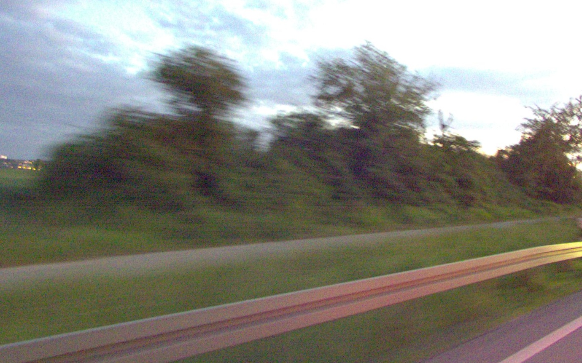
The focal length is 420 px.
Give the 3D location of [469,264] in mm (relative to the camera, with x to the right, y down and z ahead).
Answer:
(3915, 1761, 9114)

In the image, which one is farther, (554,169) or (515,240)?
(554,169)

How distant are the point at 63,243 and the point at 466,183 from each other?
2435 centimetres

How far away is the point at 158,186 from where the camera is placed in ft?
40.3

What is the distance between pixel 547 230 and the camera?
14.2 meters

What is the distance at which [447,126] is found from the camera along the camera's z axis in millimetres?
34990

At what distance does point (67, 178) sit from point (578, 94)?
41814mm

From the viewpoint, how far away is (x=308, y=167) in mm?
18108

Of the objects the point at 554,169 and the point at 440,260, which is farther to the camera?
the point at 554,169

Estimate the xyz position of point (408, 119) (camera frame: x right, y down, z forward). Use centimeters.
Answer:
(622, -313, 2222)

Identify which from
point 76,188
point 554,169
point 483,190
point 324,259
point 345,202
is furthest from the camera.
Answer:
point 554,169

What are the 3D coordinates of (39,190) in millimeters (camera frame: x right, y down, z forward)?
(-8852, 306, 14789)

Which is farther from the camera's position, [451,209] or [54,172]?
[451,209]

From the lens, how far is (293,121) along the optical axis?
70.7 feet

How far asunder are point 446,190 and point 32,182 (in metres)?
22.2

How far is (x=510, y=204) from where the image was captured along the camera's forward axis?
2851 centimetres

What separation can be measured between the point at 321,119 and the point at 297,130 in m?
1.46

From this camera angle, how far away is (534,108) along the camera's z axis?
3776 centimetres

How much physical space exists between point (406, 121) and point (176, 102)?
12.2 m

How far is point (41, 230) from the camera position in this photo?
34.8 ft

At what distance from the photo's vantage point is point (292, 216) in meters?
14.0

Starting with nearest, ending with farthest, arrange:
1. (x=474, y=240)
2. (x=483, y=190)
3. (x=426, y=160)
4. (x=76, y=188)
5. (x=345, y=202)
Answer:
(x=474, y=240)
(x=76, y=188)
(x=345, y=202)
(x=426, y=160)
(x=483, y=190)

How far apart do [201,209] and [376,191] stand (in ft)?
32.8
